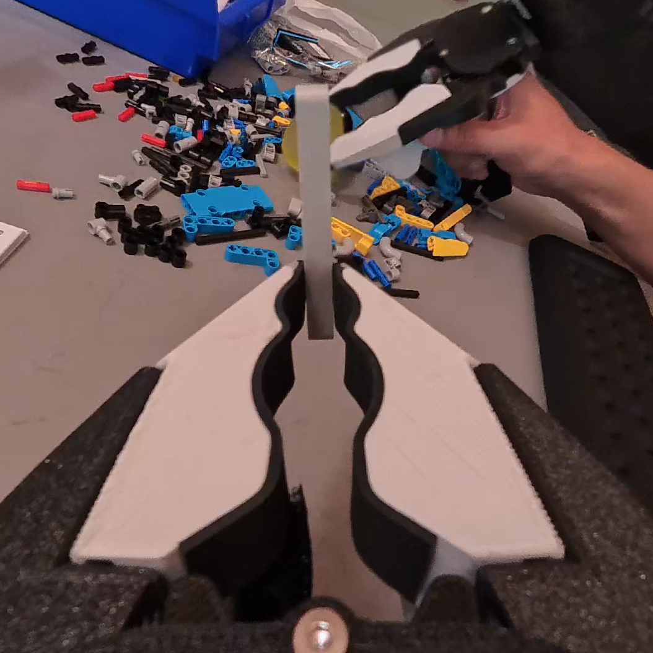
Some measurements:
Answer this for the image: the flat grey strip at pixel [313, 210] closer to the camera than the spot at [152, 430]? no
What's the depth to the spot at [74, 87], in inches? 13.6 in
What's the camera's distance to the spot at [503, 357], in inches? 12.7 in
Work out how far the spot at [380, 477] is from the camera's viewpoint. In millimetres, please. 74 mm
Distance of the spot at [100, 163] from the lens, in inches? 12.3 in
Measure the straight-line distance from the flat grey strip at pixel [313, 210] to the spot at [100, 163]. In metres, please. 0.241 m
